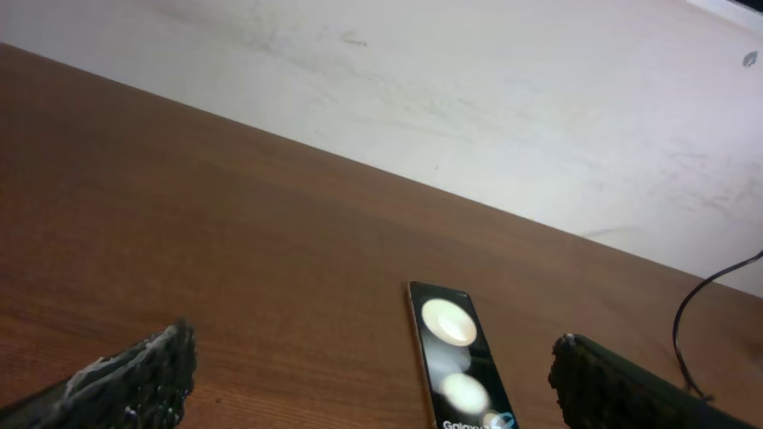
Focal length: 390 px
The z-distance from the camera to the phone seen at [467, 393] is 31 cm.
The phone is positioned to the gripper's right.
The gripper, to aim squarely at the phone, must move in the image down.
